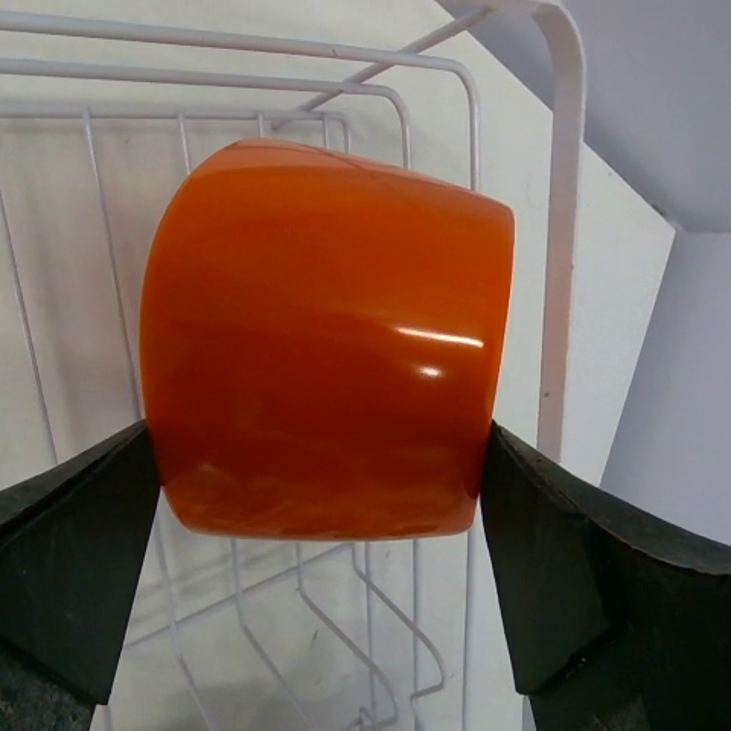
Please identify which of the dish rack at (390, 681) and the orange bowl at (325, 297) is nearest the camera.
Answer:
orange bowl
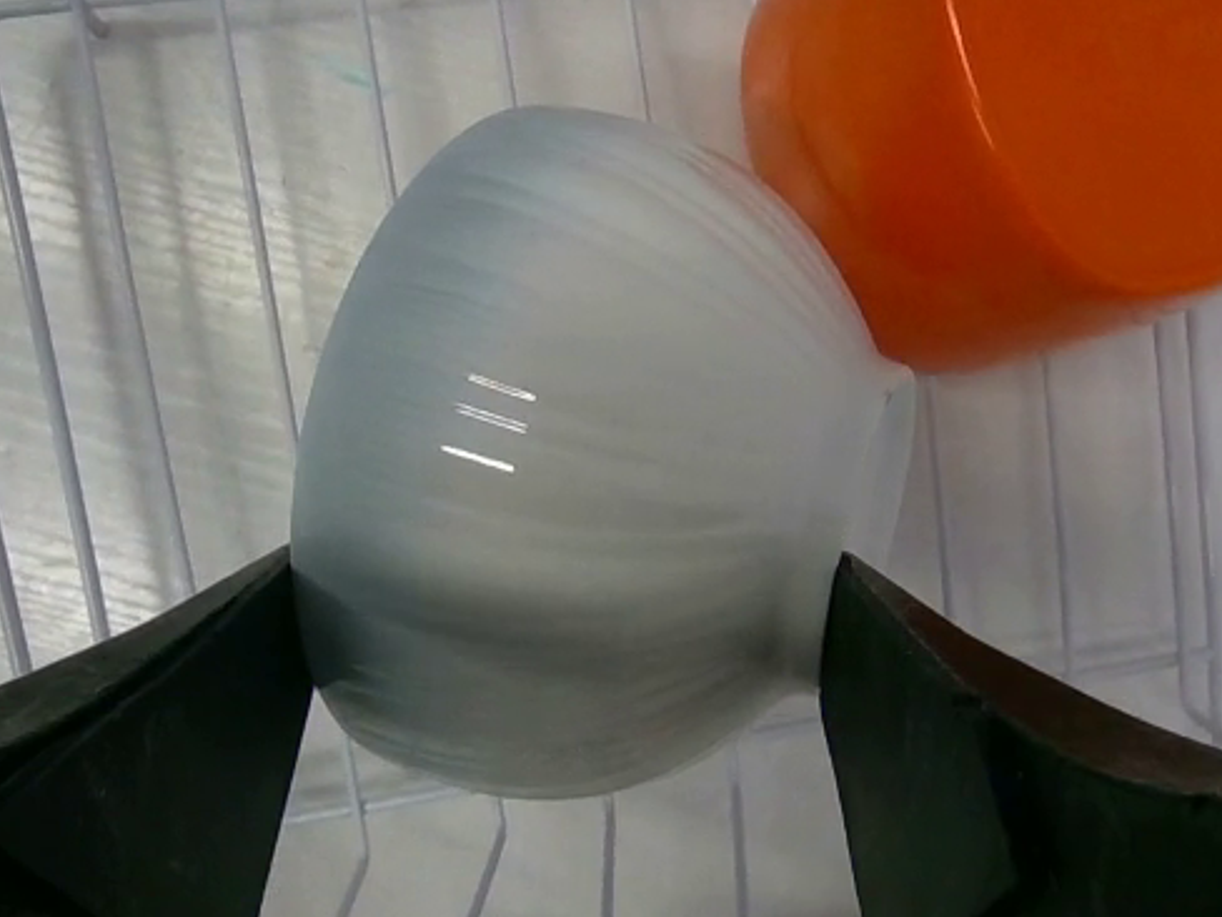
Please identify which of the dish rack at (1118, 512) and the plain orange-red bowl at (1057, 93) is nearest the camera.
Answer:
plain orange-red bowl
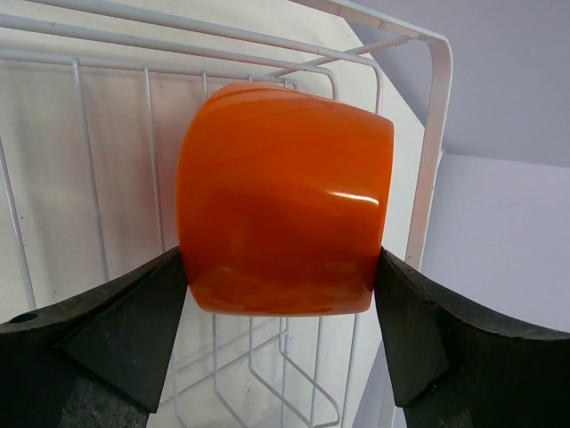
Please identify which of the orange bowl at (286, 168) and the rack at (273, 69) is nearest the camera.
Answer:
orange bowl
